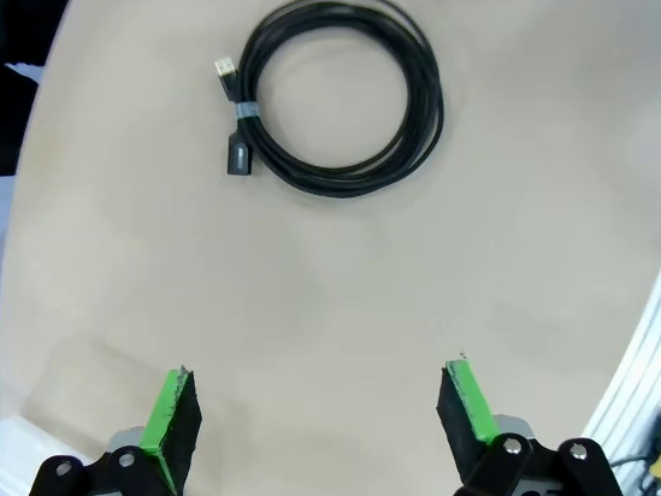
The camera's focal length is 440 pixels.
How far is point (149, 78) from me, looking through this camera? ~0.33 m.
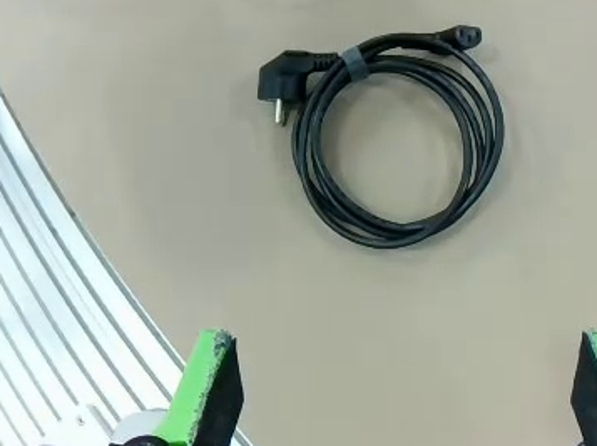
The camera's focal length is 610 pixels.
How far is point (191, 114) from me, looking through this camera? ~0.48 m.
